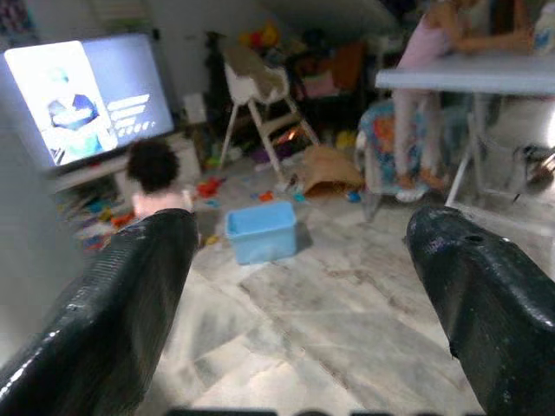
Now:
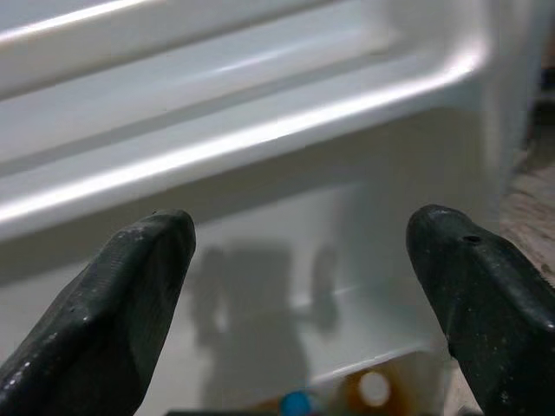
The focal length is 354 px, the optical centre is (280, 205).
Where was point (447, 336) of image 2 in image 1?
on the gripper
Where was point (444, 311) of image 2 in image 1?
on the gripper
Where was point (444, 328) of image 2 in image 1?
on the gripper
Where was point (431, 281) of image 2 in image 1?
on the gripper
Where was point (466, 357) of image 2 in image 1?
on the gripper
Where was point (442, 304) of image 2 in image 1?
on the gripper
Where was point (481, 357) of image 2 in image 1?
on the gripper
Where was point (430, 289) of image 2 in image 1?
on the gripper
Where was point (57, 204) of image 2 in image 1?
out of view
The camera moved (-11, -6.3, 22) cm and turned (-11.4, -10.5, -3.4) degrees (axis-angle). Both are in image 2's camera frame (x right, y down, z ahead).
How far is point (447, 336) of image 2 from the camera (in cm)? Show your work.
In image 1: it moves with the camera, so can't triangulate
Depth ≈ 8.2 cm
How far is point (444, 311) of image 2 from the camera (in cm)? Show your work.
In image 1: it moves with the camera, so can't triangulate
Depth ≈ 8.3 cm
